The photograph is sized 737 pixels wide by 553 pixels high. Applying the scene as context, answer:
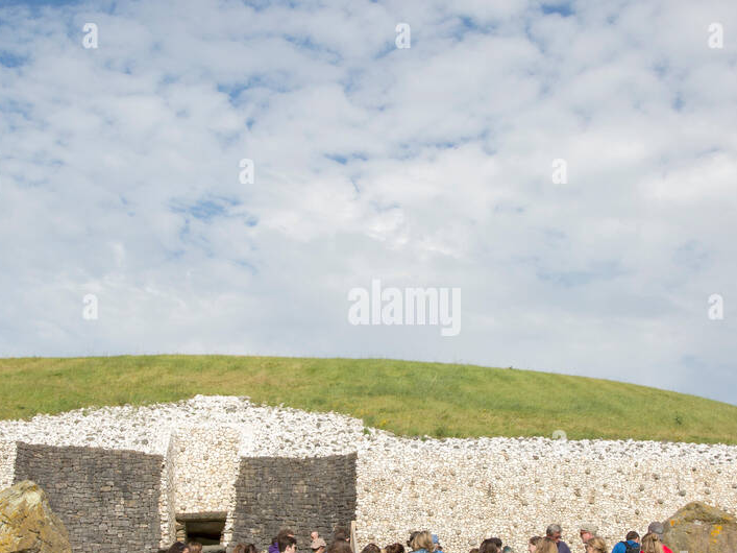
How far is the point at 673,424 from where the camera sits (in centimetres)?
4041

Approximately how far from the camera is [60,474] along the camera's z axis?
1250 inches

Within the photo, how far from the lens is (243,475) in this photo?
33.7 metres

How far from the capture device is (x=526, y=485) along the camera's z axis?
106 feet

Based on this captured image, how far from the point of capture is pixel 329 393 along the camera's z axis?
41869 millimetres

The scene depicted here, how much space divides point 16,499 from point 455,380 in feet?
116

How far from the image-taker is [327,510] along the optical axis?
32.0 m

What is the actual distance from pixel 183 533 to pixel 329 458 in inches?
242

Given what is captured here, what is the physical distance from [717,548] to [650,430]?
26390mm

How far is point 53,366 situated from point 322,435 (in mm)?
17562

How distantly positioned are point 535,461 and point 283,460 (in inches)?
381

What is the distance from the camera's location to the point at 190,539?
33929mm

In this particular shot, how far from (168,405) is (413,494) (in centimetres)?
1290

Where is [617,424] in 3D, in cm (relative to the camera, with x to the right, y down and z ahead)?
(1122, 665, 3929)

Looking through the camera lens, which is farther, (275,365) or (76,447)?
(275,365)

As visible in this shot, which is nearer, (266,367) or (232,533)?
(232,533)

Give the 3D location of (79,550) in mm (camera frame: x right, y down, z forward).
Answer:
(-9770, 9278, 29857)

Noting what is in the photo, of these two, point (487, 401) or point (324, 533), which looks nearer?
point (324, 533)

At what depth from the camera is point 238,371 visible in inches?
1781

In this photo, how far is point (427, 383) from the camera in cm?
4482

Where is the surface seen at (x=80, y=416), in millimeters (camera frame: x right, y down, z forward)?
(-11995, 5895, 37323)
